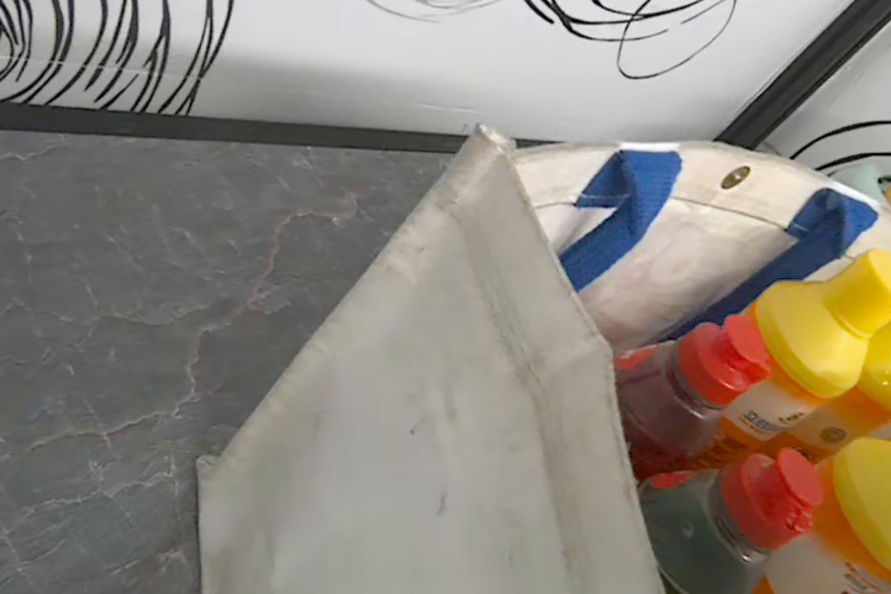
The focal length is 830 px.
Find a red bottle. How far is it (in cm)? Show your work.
Pixel: (675, 383)
Edges: (674, 341), (711, 442)
Size in the image = √((711 - 674)² + (442 - 341)²) = 108 px
Real size ≈ 4.3 cm
Depth = focal length × real size / size in the image = 830 × 4.3 / 108 = 33.0 cm
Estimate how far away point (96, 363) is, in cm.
40.3
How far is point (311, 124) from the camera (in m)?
0.624
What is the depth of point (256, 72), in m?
0.567
